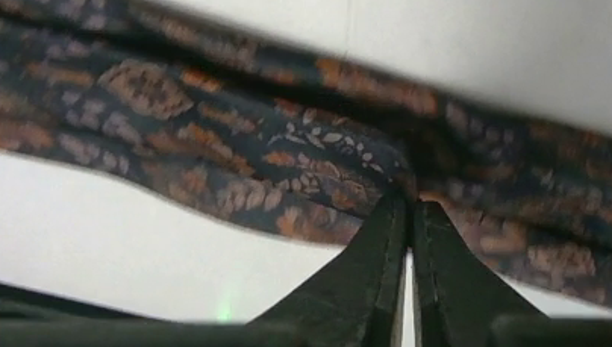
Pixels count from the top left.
Question: Find the distance between the spot at (x=349, y=102) and the camera. I need it in millimeters. No need to be exact.
Answer: 141

Question: Of the two, the spot at (x=526, y=14) and the spot at (x=273, y=284), which is closest to the camera?
Answer: spot at (x=526, y=14)

Question: In this picture, how far from the camera is the spot at (x=224, y=103)? I need it in millimeters. No need to be exact.
Answer: 145

Question: Which is closer: the spot at (x=294, y=123), the spot at (x=344, y=325)?
Answer: spot at (x=344, y=325)

